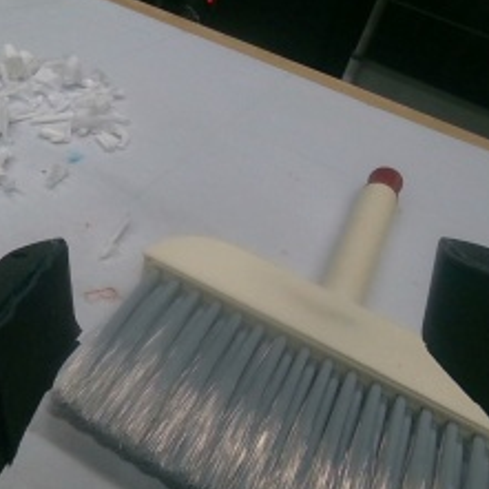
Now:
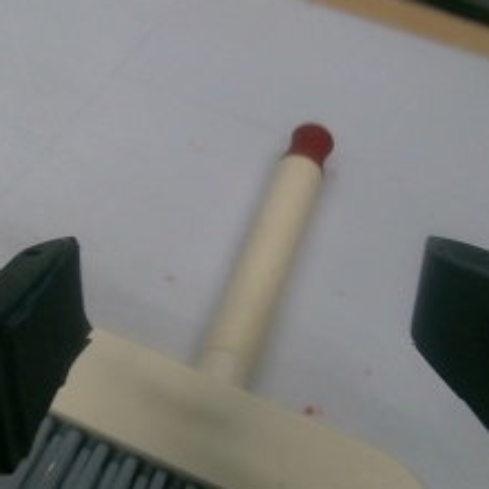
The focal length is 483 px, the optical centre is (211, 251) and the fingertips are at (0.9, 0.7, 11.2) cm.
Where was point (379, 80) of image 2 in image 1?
[430, 156]
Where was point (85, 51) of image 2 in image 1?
[206, 107]
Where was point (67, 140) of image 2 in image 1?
[198, 157]
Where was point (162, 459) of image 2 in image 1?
[308, 334]
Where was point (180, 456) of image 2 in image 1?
[321, 336]
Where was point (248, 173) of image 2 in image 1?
[337, 197]
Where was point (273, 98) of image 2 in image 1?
[350, 154]
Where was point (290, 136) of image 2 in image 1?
[368, 176]
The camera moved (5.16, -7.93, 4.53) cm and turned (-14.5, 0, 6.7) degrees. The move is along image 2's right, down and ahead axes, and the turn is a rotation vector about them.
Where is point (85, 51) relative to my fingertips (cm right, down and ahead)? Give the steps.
Same point in image 1: (206, 107)
Lens distortion: small
Without the rotation = (206, 107) rotated by (14.5, 0, -6.7) degrees = (179, -38)
Shift in x = 179 − 85 = 94 px
Pixels from centre = 179 − 211 = -32 px
Depth = (focal length × move right − pixels from centre × move ahead) / shift = (483 × 5.16 − (-32) × 4.53) / 94 = (2492.28 − (-144.96)) / 94 = 2637.24 / 94 = 28.1 cm
Right of the camera = (x − centre x) × depth / focal length = (85 − 211) × 28.1 / 483 = -7.3 cm
Down from the camera = (y − centre y) × depth / focal length = (51 − 251) × 28.1 / 483 = -11.6 cm
From the fingertips = (right, down, depth) − fingertips = (-7.3, -11.6, 28.1) − (0.9, 0.7, 11.2) = (-8.2, -12.3, 16.9) cm
If I closed now, would that point be between the fingertips? no
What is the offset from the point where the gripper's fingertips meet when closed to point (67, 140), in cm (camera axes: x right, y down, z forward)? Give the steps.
Same point in image 1: (198, 157)
Lens distortion: small
Without the rotation = (198, 157) rotated by (14.5, 0, -6.7) degrees = (177, 23)
Shift in y = 23 − 140 = -117 px
Pixels from centre = 23 − 251 = -228 px
Depth = (focal length × move down − pixels from centre × move ahead) / shift = (483 × (-7.93) − (-228) × 4.53) / (-117) = (-3830.19 − (-1032.84)) / (-117) = -2797.35 / (-117) = 23.9 cm
Right of the camera = (x − centre x) × depth / focal length = (67 − 211) × 23.9 / 483 = -7.1 cm
Down from the camera = (y − centre y) × depth / focal length = (140 − 251) × 23.9 / 483 = -5.5 cm
From the fingertips = (right, down, depth) − fingertips = (-7.1, -5.5, 23.9) − (0.9, 0.7, 11.2) = (-8.0, -6.2, 12.7) cm
If I closed now, would that point be between the fingertips? no
